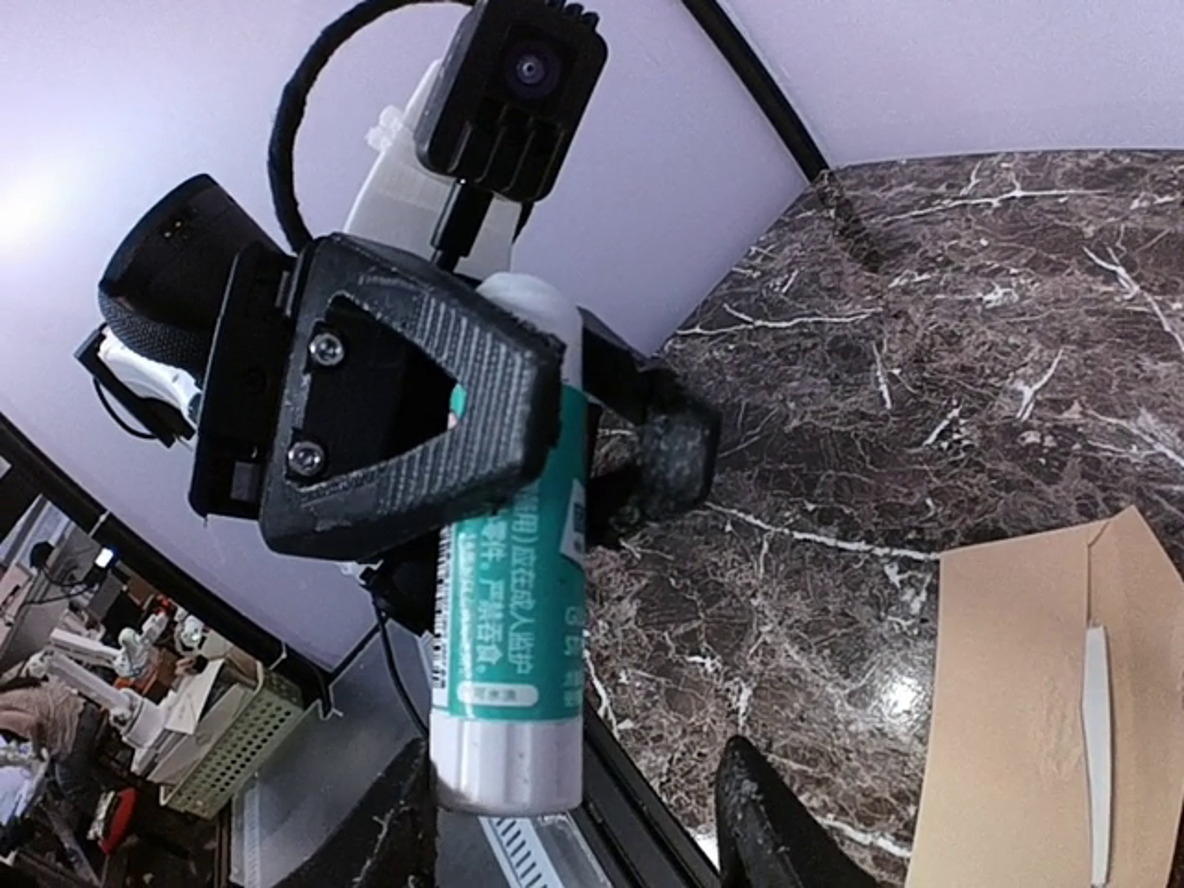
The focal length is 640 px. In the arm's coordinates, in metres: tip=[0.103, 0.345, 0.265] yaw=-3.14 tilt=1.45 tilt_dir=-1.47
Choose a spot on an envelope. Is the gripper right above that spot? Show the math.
Envelope: pixel (1005, 796)
Spot straight below the gripper: (577, 767)
Gap right in the picture ≈ 0.058 m
Gap up in the picture ≈ 0.040 m (measured parallel to the ground, though from here the point appears below the landing spot)
Picture right, in the arm's axes = (cos(yaw), sin(yaw)) = (cos(-3.14), sin(-3.14)) = (-1.000, -0.002)
Picture up, in the arm's axes = (-sin(yaw), cos(yaw)) = (0.002, -1.000)
Move = gap right × picture right + gap up × picture up = 0.058 × (-1.000, -0.002) + 0.040 × (0.002, -1.000) = (-0.058, -0.040) m
Goal = tip + move = (0.103, 0.345) + (-0.058, -0.040) = (0.045, 0.305) m
Length of the move = √((-0.058)² + (-0.040)²) = 0.070 m
Lined up (within 0.02 m)? 0.070 ≥ 0.02, so no
